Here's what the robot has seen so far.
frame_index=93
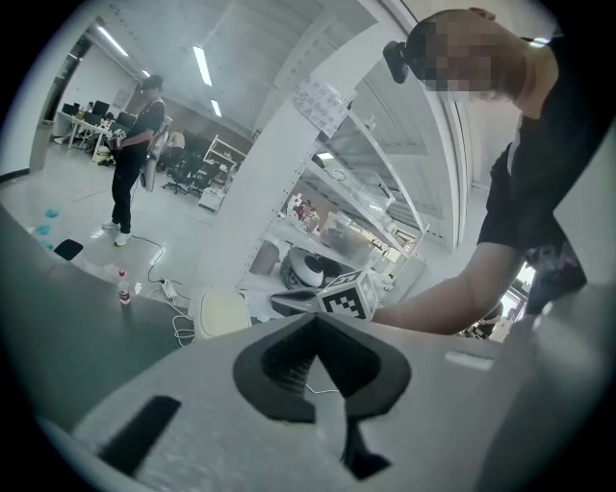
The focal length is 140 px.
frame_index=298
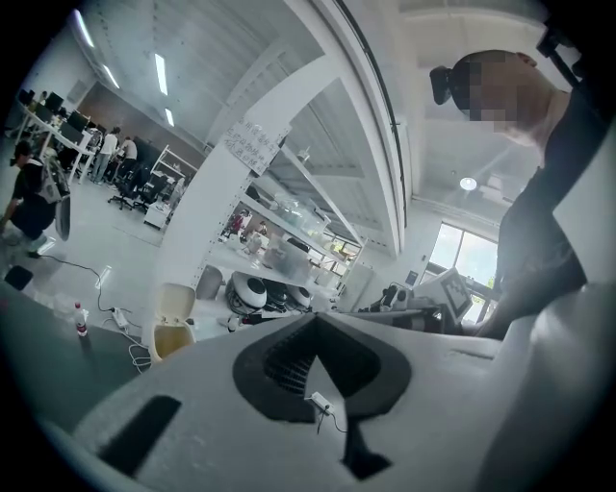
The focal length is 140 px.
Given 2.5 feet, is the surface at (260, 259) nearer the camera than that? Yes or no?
No.
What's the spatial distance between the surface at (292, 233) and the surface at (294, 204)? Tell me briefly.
About 1.1 feet.
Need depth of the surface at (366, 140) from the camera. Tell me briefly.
The surface at (366, 140) sits about 4.3 feet away.
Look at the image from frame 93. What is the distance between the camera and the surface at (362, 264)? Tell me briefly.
It's about 4.4 feet away.
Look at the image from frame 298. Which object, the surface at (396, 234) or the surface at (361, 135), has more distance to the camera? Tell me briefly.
Farther: the surface at (396, 234)
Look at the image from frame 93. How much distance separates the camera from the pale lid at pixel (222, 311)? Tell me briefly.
It's 1.7 feet away.
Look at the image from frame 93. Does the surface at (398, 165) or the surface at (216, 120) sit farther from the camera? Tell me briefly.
That's the surface at (216, 120).
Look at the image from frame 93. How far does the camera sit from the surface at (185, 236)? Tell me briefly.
It's 5.8 feet away.
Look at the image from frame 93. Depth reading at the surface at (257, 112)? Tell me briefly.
Estimated at 9.3 feet.
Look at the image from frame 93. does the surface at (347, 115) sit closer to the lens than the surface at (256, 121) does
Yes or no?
Yes.
